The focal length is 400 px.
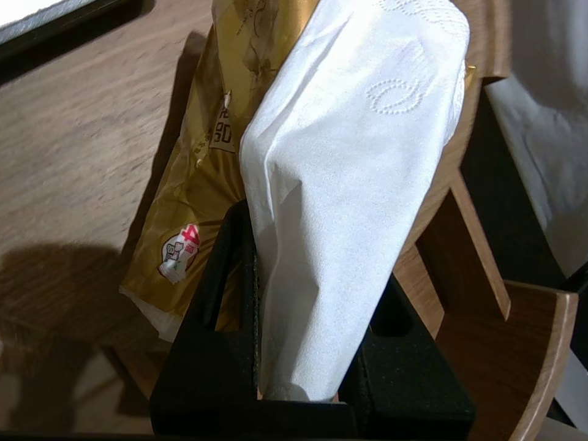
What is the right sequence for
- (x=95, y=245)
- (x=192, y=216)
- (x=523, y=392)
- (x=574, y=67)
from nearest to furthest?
(x=192, y=216) < (x=95, y=245) < (x=523, y=392) < (x=574, y=67)

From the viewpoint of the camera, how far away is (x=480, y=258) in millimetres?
318

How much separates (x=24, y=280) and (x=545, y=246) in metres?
0.671

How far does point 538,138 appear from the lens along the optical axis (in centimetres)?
53.0

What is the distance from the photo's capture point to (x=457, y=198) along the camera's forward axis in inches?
12.22

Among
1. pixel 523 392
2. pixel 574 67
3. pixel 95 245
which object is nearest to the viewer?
pixel 95 245

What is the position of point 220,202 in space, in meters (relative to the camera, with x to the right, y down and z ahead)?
(-0.025, -0.006, 0.131)

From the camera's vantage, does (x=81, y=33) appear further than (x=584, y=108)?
No

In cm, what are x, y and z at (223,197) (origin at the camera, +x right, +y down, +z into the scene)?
(-2.3, -0.8, 13.1)

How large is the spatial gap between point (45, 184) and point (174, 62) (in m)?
0.088

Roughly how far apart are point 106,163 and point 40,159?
0.029 m

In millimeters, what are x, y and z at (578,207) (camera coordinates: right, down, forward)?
(369, -16, 553)

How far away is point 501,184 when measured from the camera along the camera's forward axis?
0.570 metres

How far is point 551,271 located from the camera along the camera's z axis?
24.88 inches

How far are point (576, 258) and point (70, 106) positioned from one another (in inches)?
26.30

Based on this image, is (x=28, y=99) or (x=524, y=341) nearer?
(x=28, y=99)

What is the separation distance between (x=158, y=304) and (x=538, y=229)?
616 millimetres

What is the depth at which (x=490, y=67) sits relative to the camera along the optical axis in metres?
0.250

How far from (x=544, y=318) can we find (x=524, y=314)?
0.015m

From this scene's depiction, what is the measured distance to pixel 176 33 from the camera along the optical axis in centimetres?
20.3

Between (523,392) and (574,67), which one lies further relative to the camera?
(574,67)

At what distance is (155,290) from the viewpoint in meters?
0.141

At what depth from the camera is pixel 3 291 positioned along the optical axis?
16.4cm
